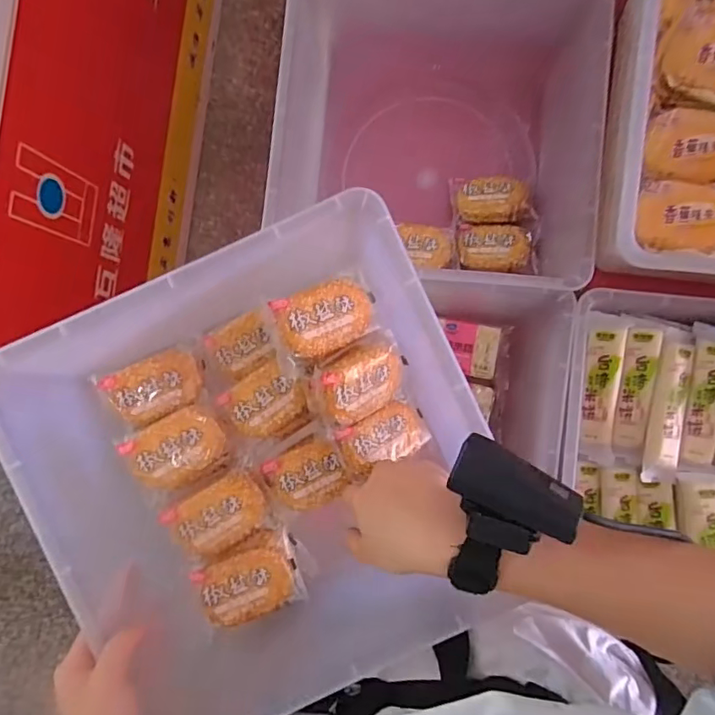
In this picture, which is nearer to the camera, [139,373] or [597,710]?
[597,710]

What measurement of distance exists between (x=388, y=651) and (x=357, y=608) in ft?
0.130

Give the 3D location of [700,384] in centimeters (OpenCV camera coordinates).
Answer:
(30.6, 2.4, 46.6)

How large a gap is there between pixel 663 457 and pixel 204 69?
137.9 cm

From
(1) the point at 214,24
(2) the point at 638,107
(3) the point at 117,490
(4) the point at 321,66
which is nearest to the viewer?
(2) the point at 638,107

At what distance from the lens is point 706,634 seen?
276mm

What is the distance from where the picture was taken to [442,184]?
603 mm

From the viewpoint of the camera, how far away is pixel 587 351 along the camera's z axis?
1.553 feet

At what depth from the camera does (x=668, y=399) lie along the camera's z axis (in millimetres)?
464

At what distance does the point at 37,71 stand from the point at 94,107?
13.6 cm

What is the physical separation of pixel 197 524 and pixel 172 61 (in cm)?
112.7

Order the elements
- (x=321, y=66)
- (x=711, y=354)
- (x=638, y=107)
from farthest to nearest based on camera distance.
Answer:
1. (x=321, y=66)
2. (x=711, y=354)
3. (x=638, y=107)

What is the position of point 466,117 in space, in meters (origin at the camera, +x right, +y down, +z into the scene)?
(0.123, -0.270, 0.589)

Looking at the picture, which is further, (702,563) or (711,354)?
(711,354)

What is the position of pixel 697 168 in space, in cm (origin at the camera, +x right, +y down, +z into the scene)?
(26.4, -14.7, 40.6)

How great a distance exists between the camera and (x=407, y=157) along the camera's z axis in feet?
2.000

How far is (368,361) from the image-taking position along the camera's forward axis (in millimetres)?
413

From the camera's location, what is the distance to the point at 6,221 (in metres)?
0.785

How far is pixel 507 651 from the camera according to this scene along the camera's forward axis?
382 mm

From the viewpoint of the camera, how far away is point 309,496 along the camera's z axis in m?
0.447

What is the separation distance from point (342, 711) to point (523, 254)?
459mm

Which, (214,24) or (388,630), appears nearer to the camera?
(388,630)

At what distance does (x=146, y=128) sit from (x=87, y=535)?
1001 mm
